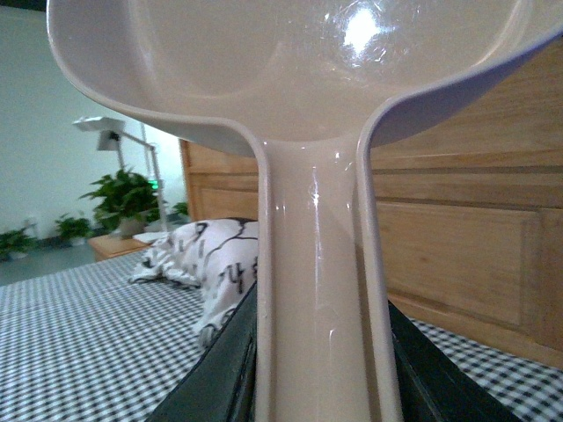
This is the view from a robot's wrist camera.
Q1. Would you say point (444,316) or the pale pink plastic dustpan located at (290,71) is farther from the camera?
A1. point (444,316)

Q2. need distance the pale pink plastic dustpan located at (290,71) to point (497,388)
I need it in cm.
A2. approx. 58 cm

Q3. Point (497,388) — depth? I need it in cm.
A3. approx. 53 cm

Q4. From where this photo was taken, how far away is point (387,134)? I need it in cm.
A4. approx. 11 cm

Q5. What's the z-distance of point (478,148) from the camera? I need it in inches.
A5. approx. 24 in

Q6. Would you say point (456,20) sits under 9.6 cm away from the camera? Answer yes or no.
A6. no

